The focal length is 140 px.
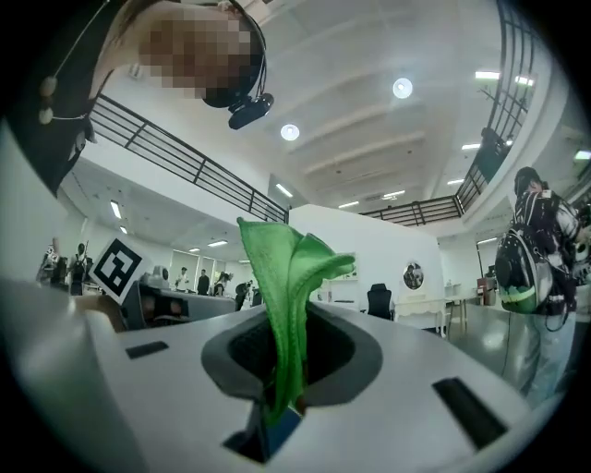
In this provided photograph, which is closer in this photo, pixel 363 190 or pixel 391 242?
pixel 391 242

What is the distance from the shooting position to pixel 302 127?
419.0 cm

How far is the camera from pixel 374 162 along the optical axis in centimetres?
528.1

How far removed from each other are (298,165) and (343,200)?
3.555 meters

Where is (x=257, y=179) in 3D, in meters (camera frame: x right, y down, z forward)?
(-1.178, -1.664, 3.985)

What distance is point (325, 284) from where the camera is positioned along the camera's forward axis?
3.152 metres

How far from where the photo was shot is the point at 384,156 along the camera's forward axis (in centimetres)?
492.4

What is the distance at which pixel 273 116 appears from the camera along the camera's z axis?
3.772 m

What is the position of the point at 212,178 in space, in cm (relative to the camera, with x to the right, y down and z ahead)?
(-183.3, -122.8, 268.4)

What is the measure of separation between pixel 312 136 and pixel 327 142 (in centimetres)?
67.5

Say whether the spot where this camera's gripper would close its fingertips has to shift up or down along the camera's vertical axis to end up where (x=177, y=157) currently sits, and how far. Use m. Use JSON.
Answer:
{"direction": "up", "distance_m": 1.565}

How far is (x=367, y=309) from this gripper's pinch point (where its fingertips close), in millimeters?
3325

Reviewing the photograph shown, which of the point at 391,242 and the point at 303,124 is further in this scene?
the point at 303,124

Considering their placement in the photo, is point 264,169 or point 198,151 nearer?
point 198,151

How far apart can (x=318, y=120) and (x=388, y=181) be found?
4686 millimetres

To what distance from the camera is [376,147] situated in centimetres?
463.2

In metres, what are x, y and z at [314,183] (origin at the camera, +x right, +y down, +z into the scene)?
(0.955, -2.629, 6.885)

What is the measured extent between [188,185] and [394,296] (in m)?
4.623

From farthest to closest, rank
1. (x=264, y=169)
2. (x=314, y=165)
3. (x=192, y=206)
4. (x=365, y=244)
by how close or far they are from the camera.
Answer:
1. (x=314, y=165)
2. (x=264, y=169)
3. (x=365, y=244)
4. (x=192, y=206)

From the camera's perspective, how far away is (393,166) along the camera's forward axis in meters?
5.265

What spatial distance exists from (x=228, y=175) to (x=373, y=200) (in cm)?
746.2

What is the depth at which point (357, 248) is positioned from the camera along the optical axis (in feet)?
10.237

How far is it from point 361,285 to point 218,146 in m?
4.902

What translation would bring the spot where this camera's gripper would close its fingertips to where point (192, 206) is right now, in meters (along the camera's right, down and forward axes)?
(-1.866, -0.558, 2.049)

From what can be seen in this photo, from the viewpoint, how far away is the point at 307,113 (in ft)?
12.128

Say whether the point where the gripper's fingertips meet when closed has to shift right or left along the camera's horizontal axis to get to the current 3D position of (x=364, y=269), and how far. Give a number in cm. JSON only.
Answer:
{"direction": "right", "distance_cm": 155.5}

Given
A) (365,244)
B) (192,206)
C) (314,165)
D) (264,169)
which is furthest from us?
(314,165)
